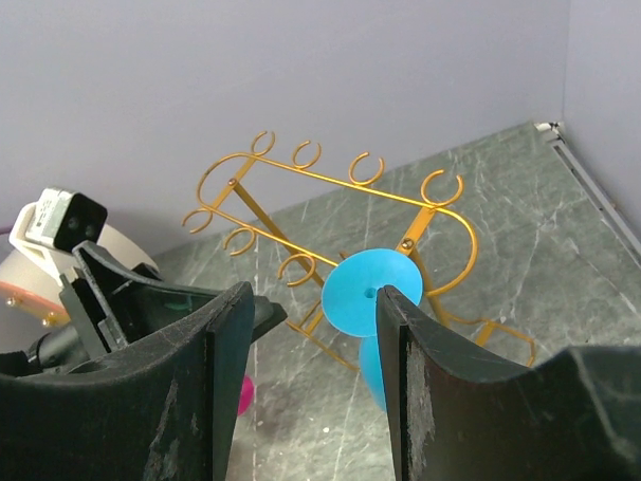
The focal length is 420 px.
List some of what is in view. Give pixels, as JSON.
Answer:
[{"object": "rack", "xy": [322, 178]}]

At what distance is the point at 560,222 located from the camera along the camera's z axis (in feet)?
2.118

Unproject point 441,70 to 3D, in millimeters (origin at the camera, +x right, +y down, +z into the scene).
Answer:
(207, -291, 702)

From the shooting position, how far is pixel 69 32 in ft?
2.027

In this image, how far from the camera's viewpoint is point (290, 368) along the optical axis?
67.9 cm

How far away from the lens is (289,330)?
724mm

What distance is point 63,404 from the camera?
0.046m

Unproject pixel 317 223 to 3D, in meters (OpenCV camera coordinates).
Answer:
(-0.005, -0.035, 0.854)

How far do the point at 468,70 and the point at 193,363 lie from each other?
2.464 ft

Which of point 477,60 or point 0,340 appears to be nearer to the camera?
point 477,60

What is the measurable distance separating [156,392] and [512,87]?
0.822 m

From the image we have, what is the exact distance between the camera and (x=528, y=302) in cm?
59.1

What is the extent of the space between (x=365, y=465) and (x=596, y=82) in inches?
25.39

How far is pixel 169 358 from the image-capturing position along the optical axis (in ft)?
0.267

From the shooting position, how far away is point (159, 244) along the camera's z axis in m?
0.976

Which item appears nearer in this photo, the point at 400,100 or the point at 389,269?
the point at 389,269

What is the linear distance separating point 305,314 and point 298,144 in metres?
0.322
